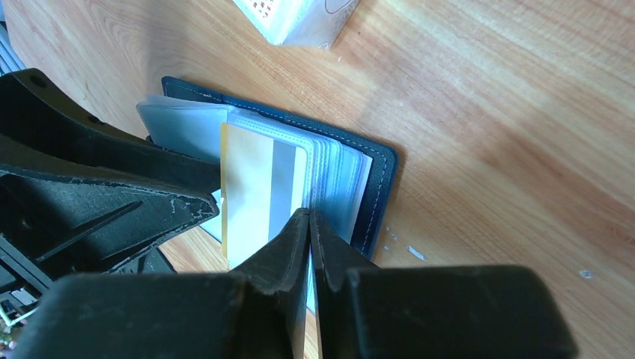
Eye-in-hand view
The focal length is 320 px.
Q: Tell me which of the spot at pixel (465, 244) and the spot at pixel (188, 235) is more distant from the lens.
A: I think the spot at pixel (188, 235).
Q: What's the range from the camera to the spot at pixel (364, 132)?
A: That's 12.9 centimeters.
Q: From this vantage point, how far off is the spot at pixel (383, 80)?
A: The depth is 11.8 centimeters.
